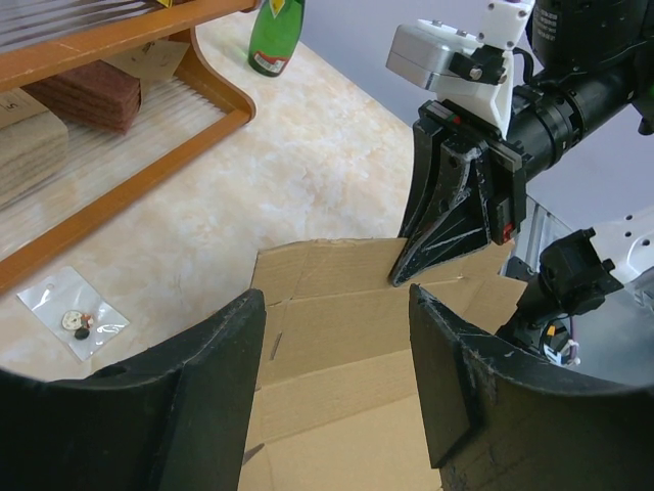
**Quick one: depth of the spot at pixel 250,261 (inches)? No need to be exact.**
about 17 in

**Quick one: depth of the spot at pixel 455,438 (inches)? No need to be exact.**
about 3 in

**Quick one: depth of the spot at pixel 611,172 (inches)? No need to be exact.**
about 28 in

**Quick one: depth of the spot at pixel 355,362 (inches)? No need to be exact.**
about 14 in

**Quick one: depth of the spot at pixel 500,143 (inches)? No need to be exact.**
about 9 in

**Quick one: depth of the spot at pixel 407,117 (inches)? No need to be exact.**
about 31 in

